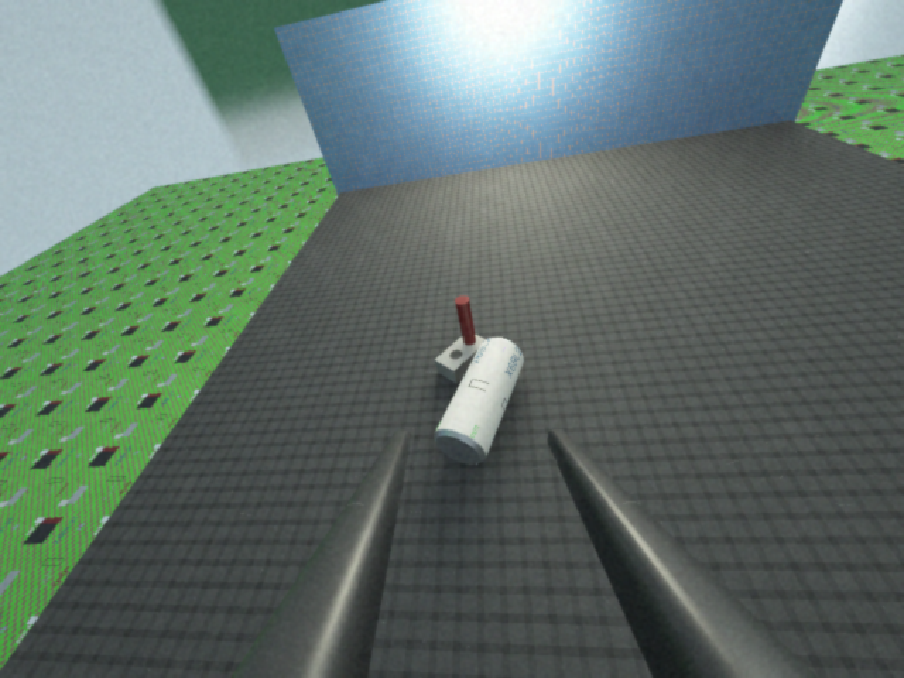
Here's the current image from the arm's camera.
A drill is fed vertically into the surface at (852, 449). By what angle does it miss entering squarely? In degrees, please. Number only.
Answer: 0
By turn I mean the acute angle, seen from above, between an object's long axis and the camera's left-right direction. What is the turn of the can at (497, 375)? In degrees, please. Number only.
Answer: 66
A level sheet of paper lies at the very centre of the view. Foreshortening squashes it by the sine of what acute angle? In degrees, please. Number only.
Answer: 42
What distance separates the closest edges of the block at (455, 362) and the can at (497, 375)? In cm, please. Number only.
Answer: 0.7
